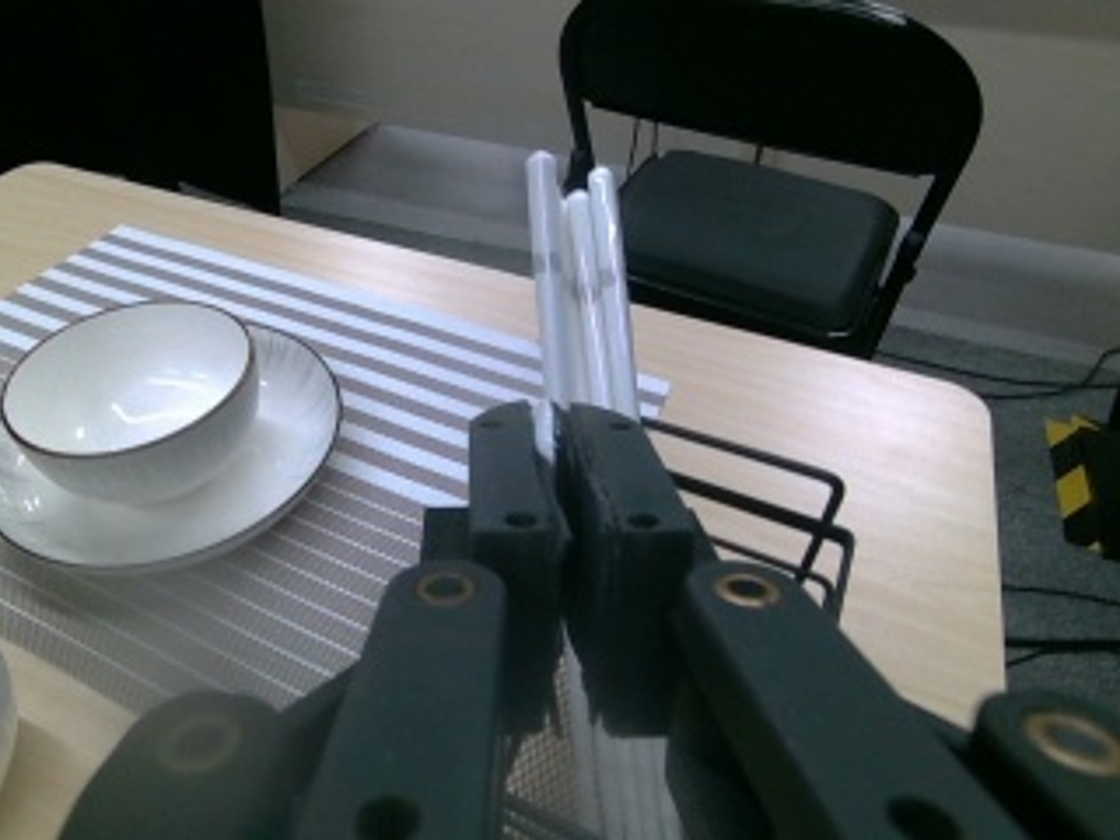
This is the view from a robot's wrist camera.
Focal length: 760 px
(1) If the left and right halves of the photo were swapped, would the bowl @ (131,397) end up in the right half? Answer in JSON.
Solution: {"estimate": "yes"}
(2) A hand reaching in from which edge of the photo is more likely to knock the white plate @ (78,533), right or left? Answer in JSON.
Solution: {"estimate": "left"}
